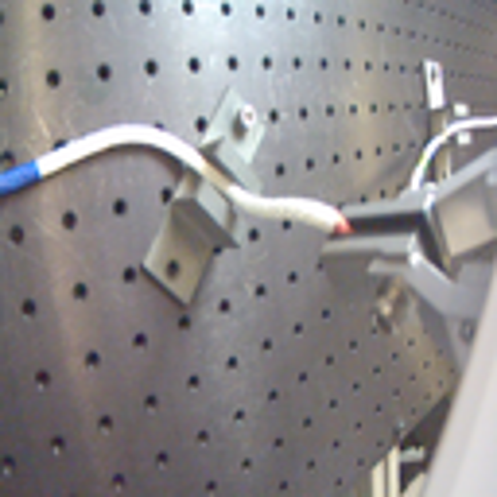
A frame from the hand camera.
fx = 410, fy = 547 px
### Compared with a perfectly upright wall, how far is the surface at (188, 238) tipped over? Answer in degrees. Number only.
88

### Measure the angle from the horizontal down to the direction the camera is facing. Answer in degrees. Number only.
55

